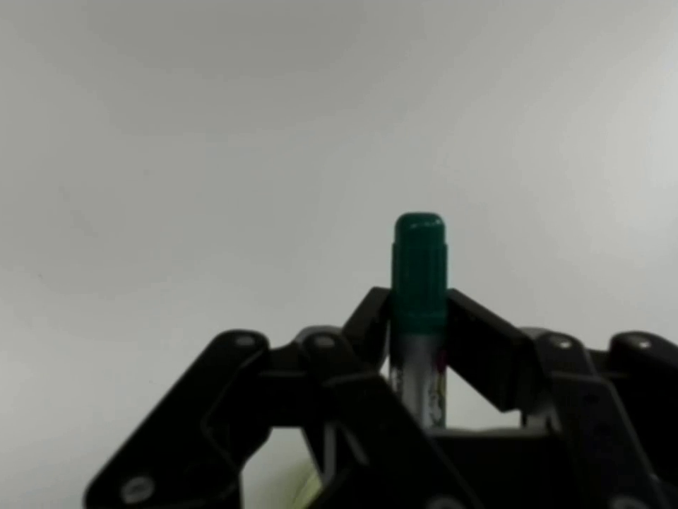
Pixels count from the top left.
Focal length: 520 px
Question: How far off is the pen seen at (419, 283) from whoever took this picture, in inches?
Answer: 5.9 in

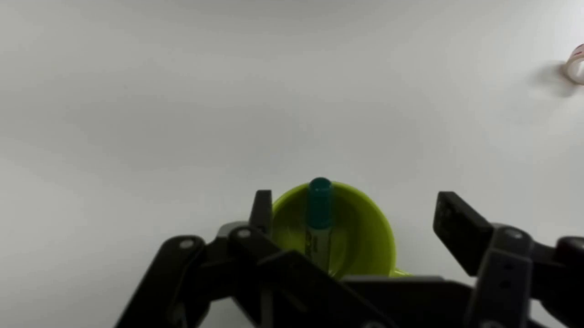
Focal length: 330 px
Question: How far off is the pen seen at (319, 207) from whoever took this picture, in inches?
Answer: 8.0 in

